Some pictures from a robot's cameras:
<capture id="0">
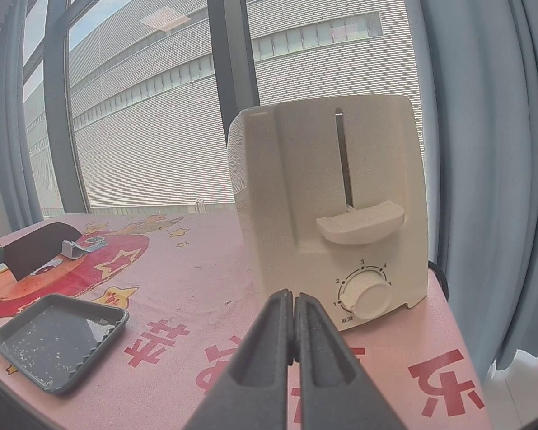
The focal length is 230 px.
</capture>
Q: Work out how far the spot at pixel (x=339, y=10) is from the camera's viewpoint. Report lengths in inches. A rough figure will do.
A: 21 inches.
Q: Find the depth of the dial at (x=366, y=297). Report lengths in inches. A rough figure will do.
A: 5 inches.
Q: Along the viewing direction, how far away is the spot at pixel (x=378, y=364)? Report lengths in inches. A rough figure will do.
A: 5 inches.
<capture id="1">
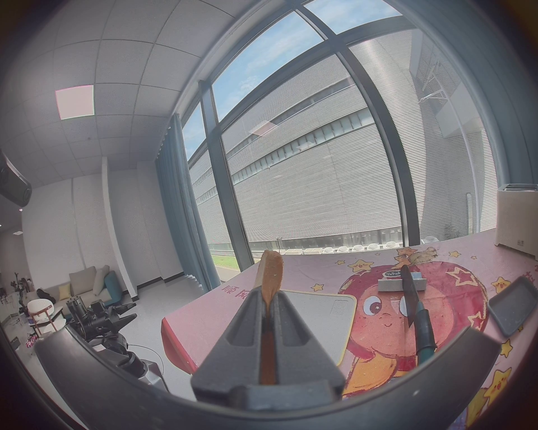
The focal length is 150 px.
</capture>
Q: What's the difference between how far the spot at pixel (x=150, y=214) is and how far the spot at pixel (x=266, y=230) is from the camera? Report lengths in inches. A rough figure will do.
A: 56 inches.
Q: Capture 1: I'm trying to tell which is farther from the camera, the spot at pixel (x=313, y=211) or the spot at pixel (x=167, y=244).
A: The spot at pixel (x=167, y=244).
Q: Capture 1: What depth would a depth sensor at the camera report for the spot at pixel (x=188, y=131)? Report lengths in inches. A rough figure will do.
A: 73 inches.
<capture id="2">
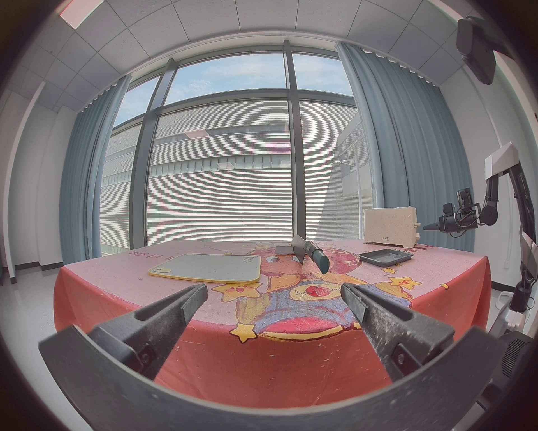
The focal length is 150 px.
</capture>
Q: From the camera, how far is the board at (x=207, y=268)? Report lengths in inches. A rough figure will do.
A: 10 inches.
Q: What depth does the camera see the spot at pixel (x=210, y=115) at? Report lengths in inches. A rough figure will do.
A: 37 inches.
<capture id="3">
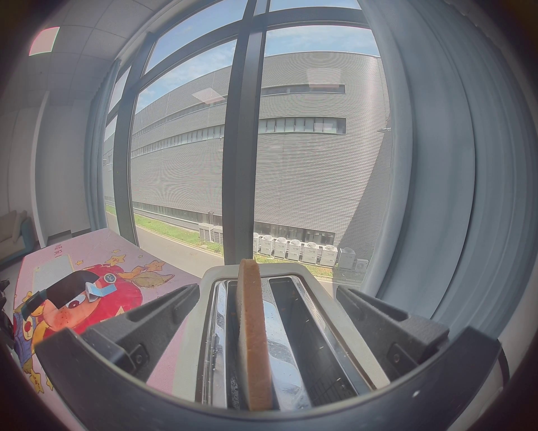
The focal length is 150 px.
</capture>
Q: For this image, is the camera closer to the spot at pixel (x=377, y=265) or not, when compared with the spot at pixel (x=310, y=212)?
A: Yes.
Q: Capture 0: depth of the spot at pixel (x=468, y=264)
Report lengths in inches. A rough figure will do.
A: 17 inches.
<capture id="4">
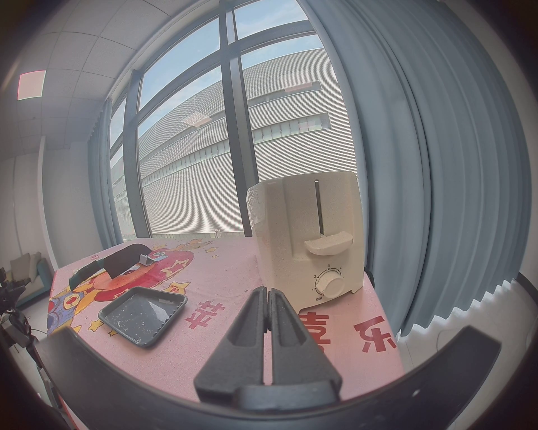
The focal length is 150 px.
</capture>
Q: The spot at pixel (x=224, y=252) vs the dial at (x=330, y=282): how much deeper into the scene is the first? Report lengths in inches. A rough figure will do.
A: 10 inches.
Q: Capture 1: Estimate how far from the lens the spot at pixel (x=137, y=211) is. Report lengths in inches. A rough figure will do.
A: 95 inches.
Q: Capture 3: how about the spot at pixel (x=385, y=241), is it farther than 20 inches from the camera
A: No.
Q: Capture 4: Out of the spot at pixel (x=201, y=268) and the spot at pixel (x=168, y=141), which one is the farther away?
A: The spot at pixel (x=168, y=141).
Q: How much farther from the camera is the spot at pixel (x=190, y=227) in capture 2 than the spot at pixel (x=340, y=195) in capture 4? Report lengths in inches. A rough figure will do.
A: 32 inches.
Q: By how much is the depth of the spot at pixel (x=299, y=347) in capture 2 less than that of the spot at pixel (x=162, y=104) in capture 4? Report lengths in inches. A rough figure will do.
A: 36 inches.
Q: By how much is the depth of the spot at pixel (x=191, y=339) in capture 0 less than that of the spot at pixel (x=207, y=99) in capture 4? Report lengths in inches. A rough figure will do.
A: 26 inches.
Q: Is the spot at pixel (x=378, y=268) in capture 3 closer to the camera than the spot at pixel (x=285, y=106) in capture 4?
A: Yes.
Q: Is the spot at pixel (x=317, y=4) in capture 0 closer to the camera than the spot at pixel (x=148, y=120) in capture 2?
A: Yes.
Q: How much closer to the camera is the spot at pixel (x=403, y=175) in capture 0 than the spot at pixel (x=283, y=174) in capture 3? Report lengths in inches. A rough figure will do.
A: 15 inches.
